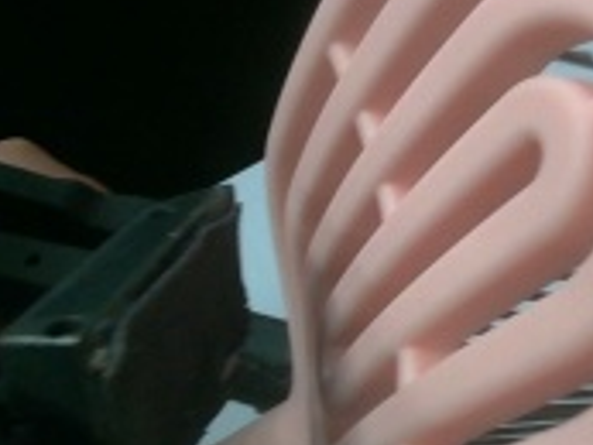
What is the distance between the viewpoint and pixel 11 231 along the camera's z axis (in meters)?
0.165

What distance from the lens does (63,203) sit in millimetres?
162

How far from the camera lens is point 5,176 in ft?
0.544

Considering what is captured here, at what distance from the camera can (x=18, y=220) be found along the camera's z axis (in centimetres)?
16.5
